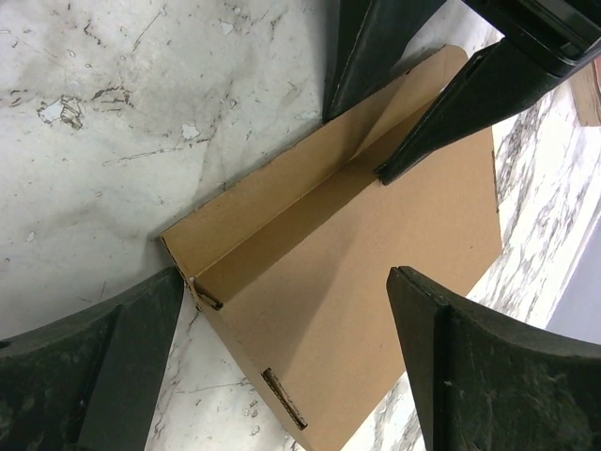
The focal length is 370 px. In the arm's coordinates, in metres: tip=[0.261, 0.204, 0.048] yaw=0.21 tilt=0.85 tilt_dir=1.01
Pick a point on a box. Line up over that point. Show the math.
Box: pixel (285, 260)
Spot straight below the gripper: (280, 269)
Offset right in the picture ~ 0.003 m
Offset up in the picture ~ 0.003 m
Picture right, in the arm's axes = (cos(yaw), sin(yaw)) = (cos(0.21), sin(0.21)) = (0.978, 0.208)
Picture up, in the arm's axes = (-sin(yaw), cos(yaw)) = (-0.208, 0.978)
Move = offset right * picture right + offset up * picture up = 0.003 * (0.978, 0.208) + 0.003 * (-0.208, 0.978) = (0.002, 0.004) m
Goal = tip + move = (0.261, 0.204) + (0.002, 0.004) = (0.263, 0.208) m
Distance to move = sqrt(0.002**2 + 0.004**2) = 0.004 m
Already lined up (within 0.02 m)? 0.004 < 0.02, so yes
